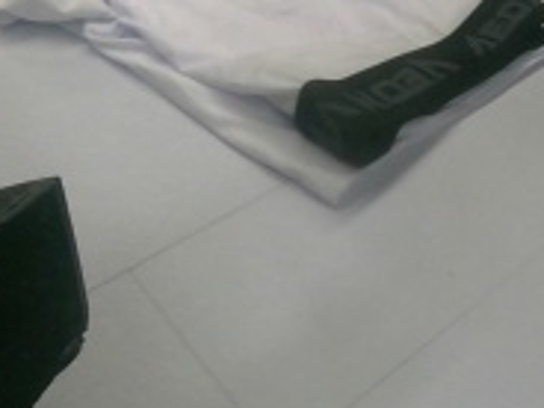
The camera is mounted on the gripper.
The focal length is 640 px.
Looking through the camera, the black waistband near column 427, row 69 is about 29.0 cm away.
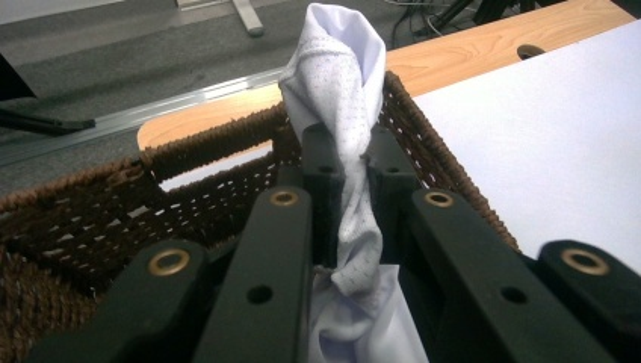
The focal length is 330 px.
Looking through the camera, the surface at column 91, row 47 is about 126.6 cm away.
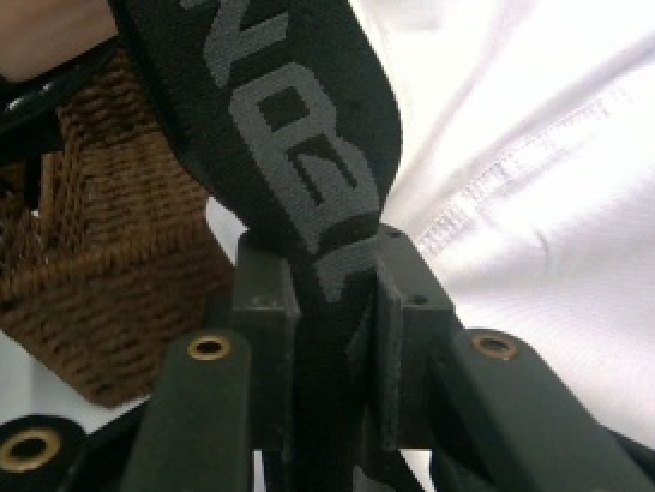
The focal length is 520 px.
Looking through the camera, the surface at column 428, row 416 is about 7.9 cm away.
